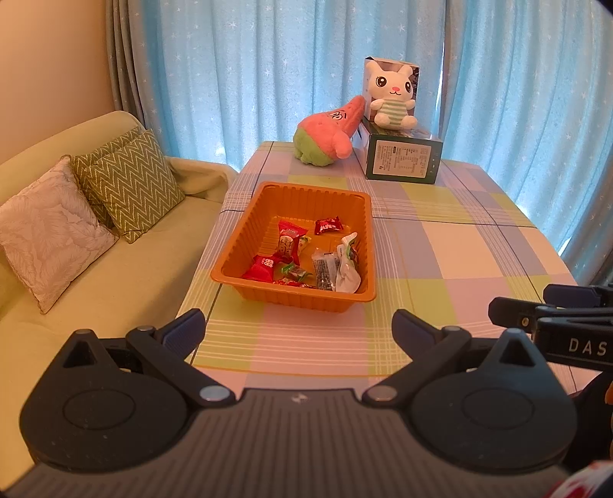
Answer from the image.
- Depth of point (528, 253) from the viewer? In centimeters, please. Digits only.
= 50.6
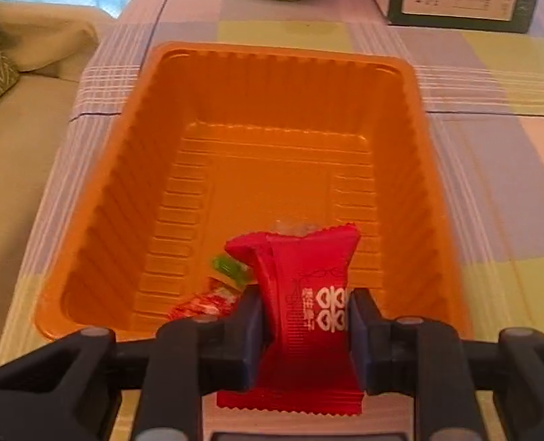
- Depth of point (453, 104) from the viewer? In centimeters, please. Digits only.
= 46.1
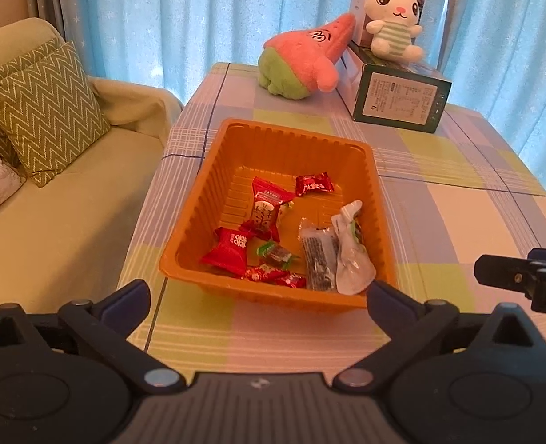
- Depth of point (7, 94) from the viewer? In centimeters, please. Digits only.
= 69.0
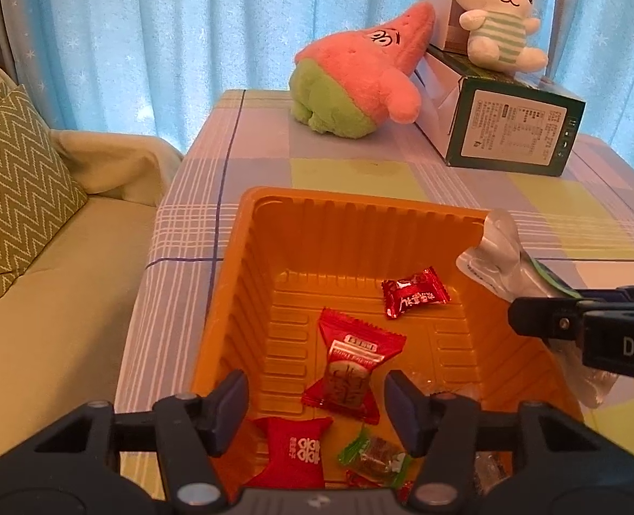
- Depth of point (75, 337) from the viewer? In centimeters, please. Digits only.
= 66.1
